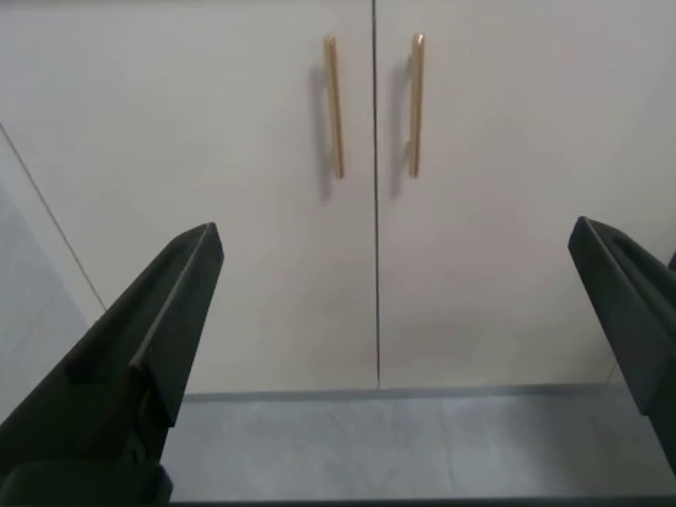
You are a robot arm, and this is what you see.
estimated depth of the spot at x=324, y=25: 418 mm.
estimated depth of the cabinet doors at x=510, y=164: 507 mm.
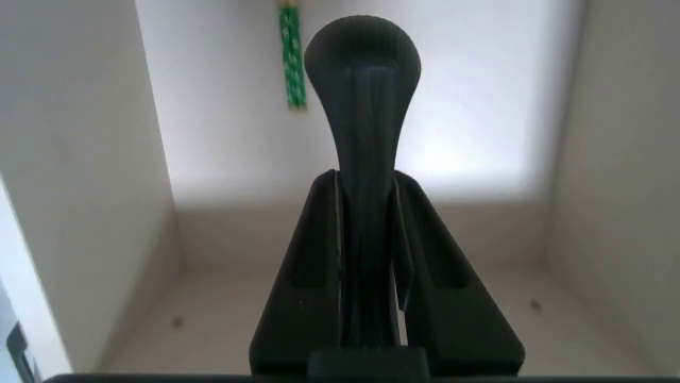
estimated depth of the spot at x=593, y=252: 244 mm.
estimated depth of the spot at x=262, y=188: 310 mm.
